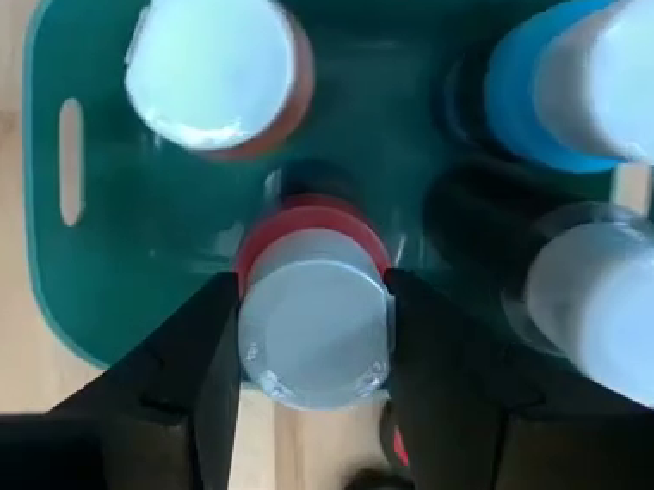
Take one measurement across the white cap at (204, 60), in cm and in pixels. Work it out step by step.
Physical size ≈ 2.6 cm
Edge pixels: (134, 34), (289, 92)
Size in the image = sqrt((289 - 134)^2 + (92 - 34)^2) = 165 px
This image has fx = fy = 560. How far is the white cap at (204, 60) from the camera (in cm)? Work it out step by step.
Depth = focal length * physical size / size in the image = 560 * 2.6 / 165 = 8.8 cm
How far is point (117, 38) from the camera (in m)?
0.152
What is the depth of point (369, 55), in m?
0.179
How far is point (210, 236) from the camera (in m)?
0.192
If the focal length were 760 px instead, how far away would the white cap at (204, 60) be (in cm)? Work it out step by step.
Depth = focal length * physical size / size in the image = 760 * 2.6 / 165 = 12.0 cm
